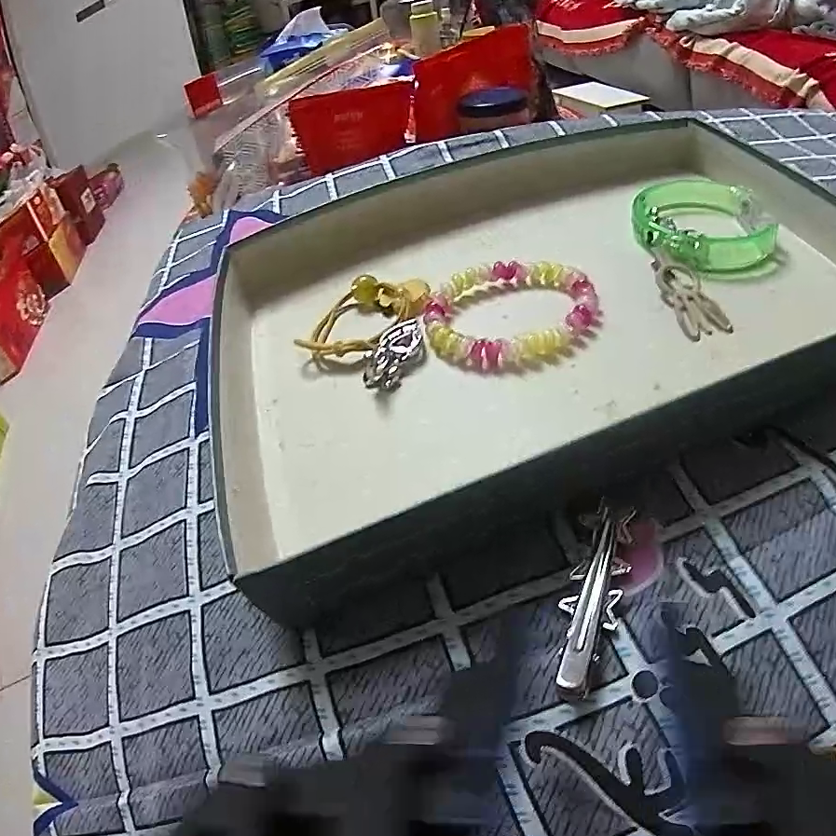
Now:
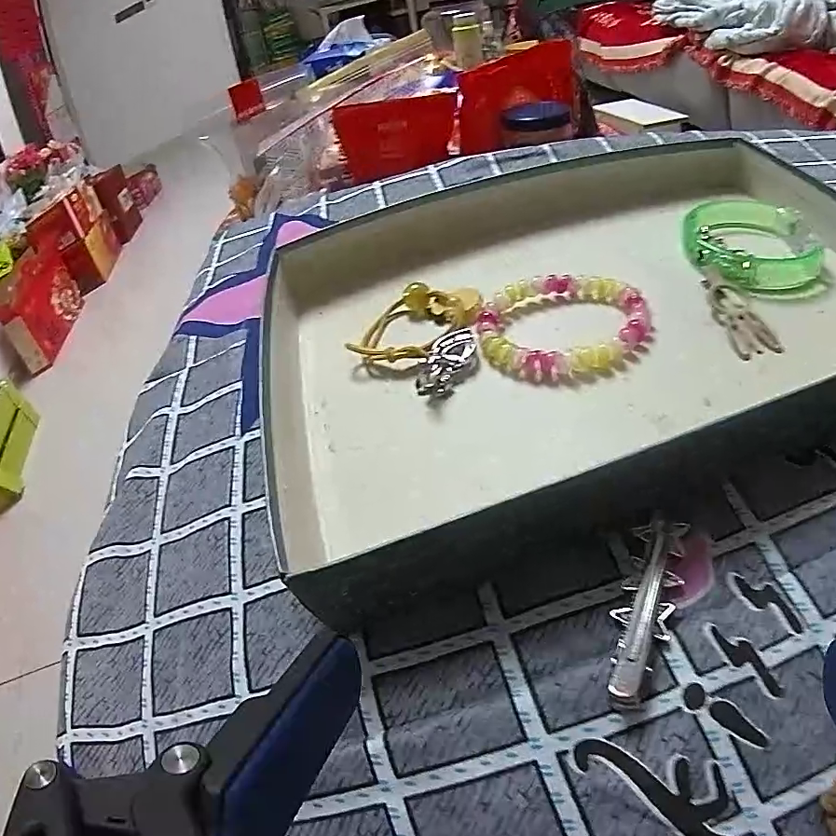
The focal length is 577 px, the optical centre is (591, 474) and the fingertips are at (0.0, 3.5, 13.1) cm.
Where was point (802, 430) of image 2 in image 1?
[753, 410]
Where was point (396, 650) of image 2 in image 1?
[348, 646]
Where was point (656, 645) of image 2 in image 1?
[604, 634]
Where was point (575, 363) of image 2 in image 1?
[521, 351]
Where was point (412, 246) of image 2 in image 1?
[363, 238]
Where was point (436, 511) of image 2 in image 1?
[383, 505]
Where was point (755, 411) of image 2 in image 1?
[703, 393]
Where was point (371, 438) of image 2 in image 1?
[321, 434]
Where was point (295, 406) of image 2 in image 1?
[247, 405]
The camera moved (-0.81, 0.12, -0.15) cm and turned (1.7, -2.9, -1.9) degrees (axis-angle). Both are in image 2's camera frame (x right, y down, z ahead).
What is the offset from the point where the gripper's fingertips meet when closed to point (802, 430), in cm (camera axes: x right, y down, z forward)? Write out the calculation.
Match in image 1: (753, 410)
Lens distortion: too large to triangulate
Estimated depth ≈ 18.8 cm
Right of the camera ≈ 7.2 cm
Down from the camera ≈ -1.5 cm
From the fingertips = (right, down, depth) - fingertips = (7.2, -1.5, 18.8) - (0.0, 3.5, 13.1) = (7.2, -5.0, 5.7) cm
If I closed now, would that point be between the fingertips? no
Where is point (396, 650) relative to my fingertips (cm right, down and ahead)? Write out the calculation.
Match in image 1: (348, 646)
Lens distortion: too large to triangulate
Estimated depth ≈ 15.7 cm
Right of the camera ≈ -5.7 cm
Down from the camera ≈ 5.2 cm
From the fingertips = (right, down, depth) - fingertips = (-5.7, 5.2, 15.7) - (0.0, 3.5, 13.1) = (-5.7, 1.7, 2.6) cm
If I closed now, would that point be between the fingertips? no
